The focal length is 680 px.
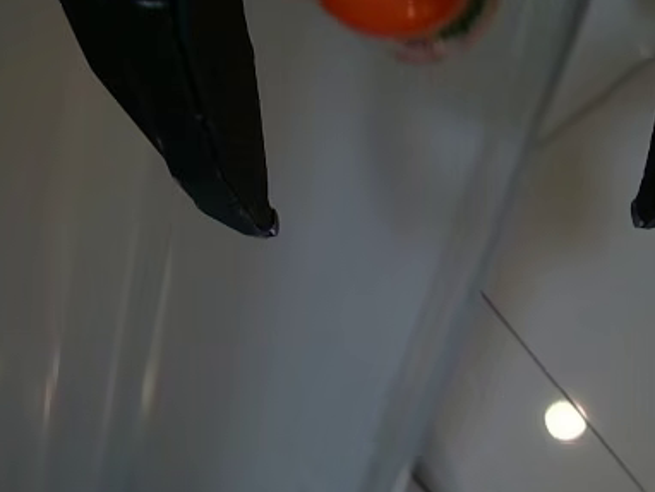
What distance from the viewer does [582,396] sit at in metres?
0.86

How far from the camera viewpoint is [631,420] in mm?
849

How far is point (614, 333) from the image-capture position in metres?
0.83

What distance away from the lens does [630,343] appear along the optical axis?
831 mm

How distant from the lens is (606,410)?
854 mm

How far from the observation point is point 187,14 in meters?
0.07

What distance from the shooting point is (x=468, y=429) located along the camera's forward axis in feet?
2.94

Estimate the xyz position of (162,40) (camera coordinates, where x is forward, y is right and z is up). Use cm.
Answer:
(7.4, -1.7, 2.1)

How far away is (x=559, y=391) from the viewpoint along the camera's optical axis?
86.0cm

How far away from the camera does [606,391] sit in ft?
2.79

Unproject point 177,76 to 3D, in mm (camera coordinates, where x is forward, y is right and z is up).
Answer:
(78, -16, 18)

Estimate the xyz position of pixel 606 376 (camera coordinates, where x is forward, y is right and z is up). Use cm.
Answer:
(84.4, 36.2, -16.8)
